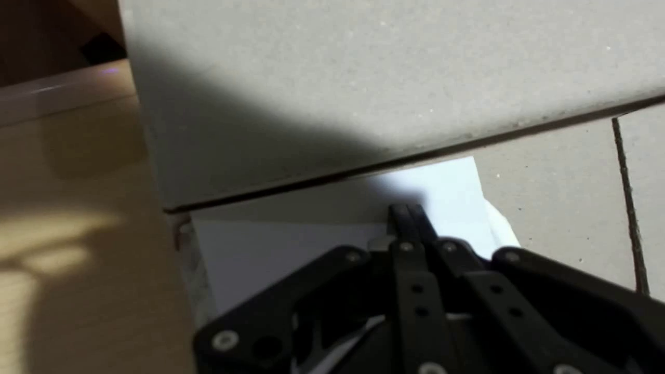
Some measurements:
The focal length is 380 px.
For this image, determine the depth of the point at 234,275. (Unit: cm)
Somewhere near 16.0 cm.
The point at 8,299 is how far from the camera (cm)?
That's 24.2 cm.
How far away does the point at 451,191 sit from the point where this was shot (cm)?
17.3 cm from the camera.
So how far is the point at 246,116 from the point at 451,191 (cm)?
That's roughly 9.5 cm.
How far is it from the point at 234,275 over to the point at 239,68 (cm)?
About 8.4 cm apart.
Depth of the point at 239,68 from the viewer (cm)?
Around 14.9 cm.
